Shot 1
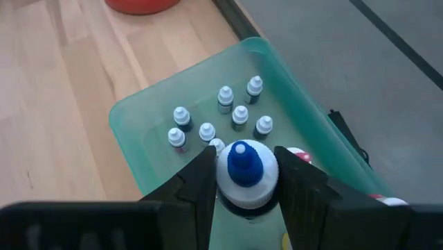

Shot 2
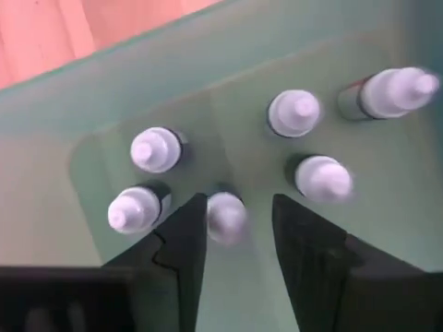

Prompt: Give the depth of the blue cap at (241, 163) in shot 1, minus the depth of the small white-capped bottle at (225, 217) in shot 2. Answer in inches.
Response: -1.0 inches

